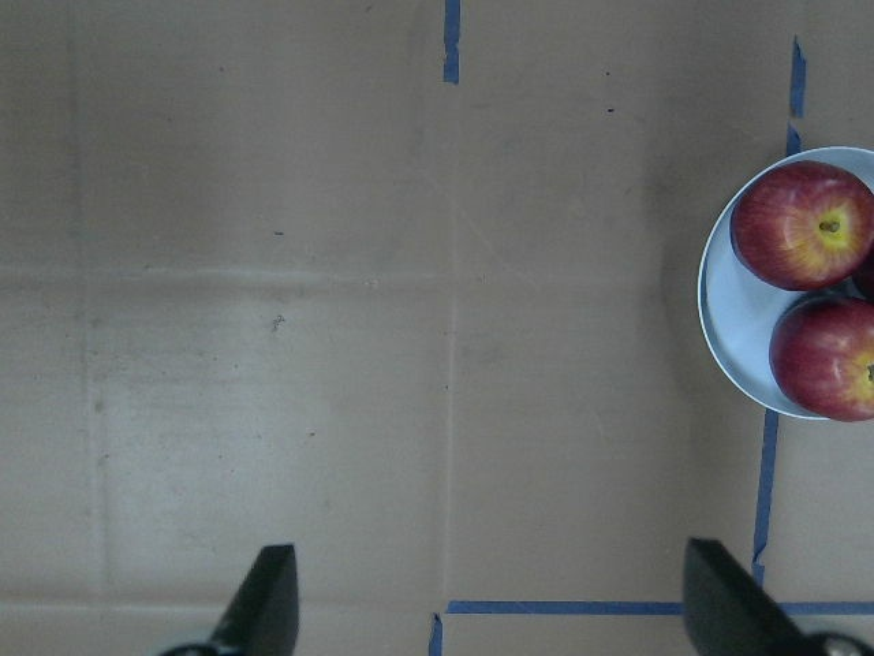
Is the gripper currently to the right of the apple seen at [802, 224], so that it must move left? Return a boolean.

False

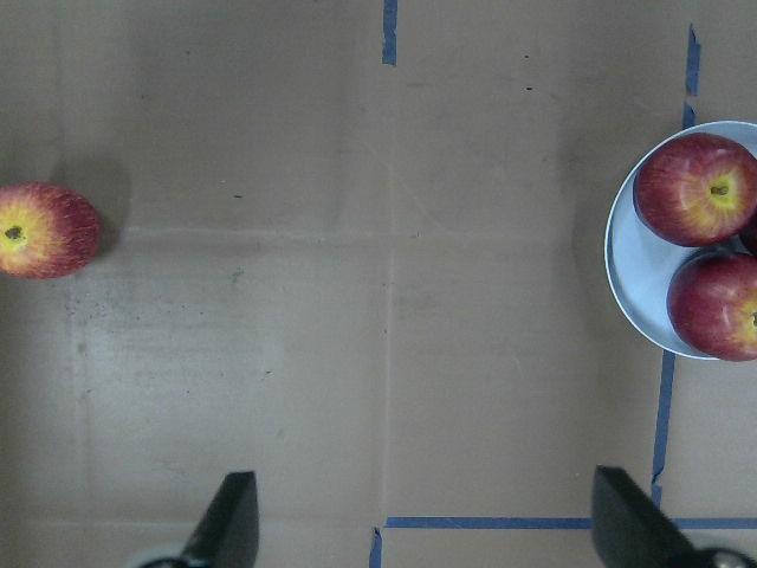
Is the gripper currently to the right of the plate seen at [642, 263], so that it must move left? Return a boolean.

False

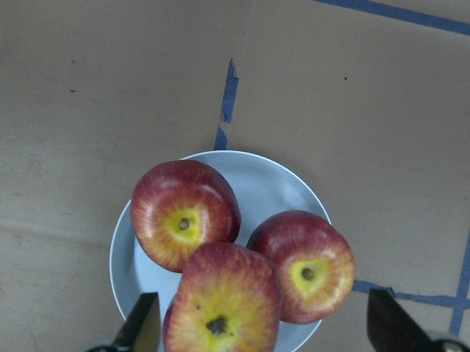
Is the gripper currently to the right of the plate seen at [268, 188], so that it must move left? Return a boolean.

False

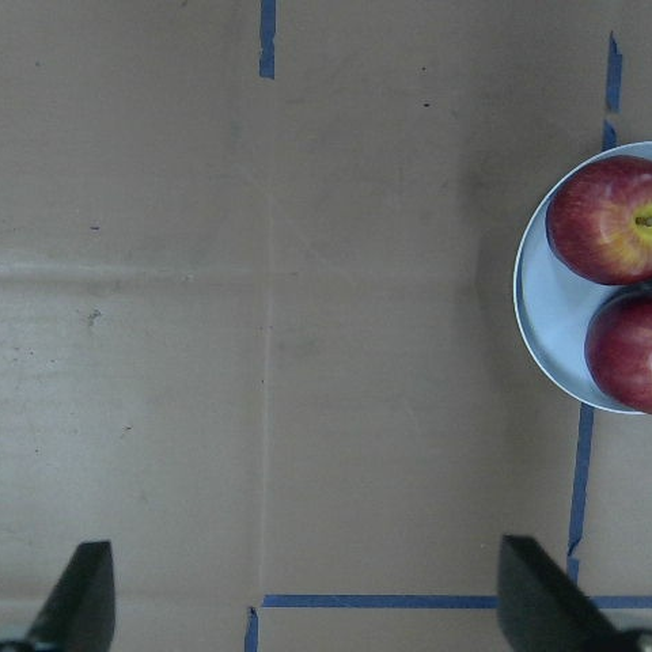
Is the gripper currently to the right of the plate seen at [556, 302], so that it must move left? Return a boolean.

False

